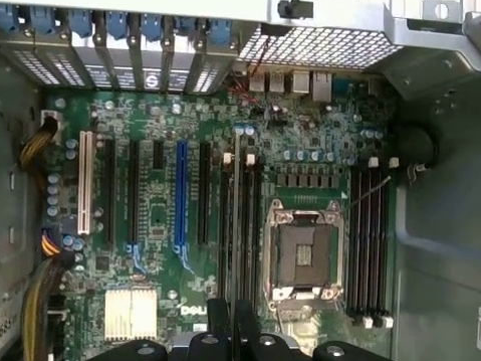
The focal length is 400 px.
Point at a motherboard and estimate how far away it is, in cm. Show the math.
Pixel: (185, 201)
Edge pixels: (42, 226), (353, 215)
Span in pixels = √((353 - 42)² + (226 - 215)²) = 311 px
Real span ≈ 28.2 cm
Distance = focal length · real span / span in pixels = 400 · 28.2 / 311 = 36.3 cm
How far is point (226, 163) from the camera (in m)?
0.341
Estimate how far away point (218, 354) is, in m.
0.101
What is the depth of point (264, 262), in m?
0.361
